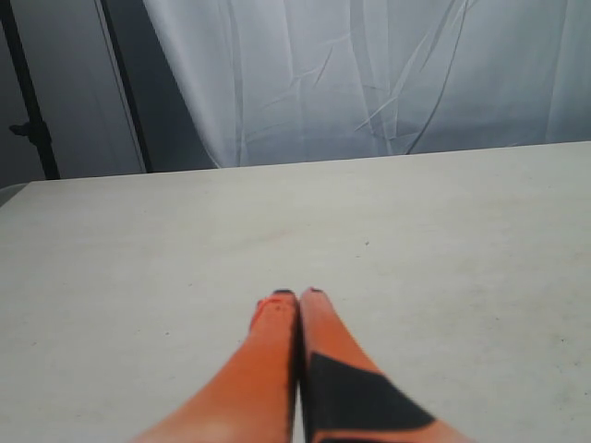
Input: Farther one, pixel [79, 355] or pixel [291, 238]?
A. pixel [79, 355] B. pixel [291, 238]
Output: B. pixel [291, 238]
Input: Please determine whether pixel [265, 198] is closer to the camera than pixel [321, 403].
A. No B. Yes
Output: A. No
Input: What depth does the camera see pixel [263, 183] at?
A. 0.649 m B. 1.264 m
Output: A. 0.649 m
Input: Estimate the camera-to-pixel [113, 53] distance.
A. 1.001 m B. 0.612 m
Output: A. 1.001 m
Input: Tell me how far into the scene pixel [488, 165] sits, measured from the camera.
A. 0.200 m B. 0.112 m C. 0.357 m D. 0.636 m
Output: D. 0.636 m
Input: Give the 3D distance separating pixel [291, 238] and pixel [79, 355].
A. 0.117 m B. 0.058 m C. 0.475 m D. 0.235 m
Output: D. 0.235 m
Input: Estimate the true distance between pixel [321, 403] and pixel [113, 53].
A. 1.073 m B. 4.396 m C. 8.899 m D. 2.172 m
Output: A. 1.073 m
